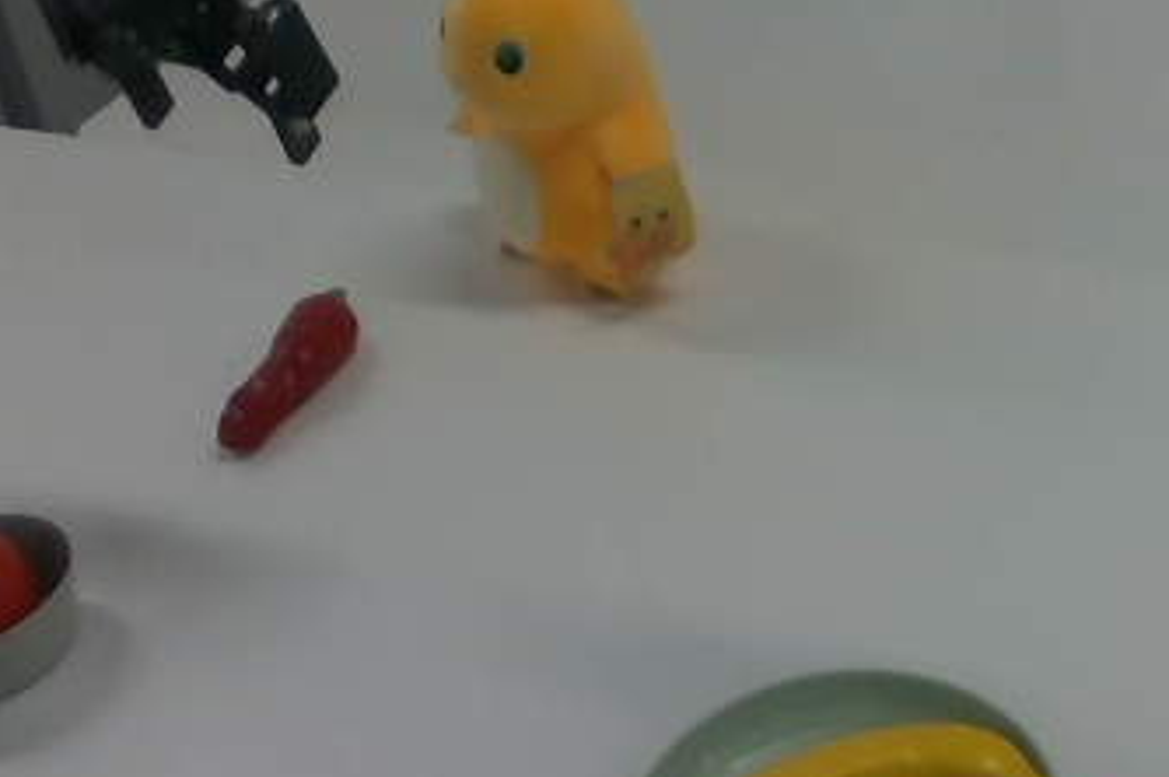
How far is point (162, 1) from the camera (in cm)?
100.0
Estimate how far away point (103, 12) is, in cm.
100.4
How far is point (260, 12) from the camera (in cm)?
102.0
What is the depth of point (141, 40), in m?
1.048
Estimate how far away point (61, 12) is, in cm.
106.9
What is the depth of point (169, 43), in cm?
103.7
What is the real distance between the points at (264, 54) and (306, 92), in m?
0.031
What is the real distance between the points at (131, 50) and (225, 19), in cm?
6.5
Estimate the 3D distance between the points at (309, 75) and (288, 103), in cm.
1.8
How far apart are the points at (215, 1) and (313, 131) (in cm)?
9.6
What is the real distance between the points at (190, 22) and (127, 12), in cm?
3.8
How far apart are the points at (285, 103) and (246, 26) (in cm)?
5.0
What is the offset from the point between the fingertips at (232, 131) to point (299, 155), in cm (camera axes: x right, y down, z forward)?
4.0, 1.5, -2.6
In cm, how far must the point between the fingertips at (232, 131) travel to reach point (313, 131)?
5.6
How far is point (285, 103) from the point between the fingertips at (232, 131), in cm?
7.2
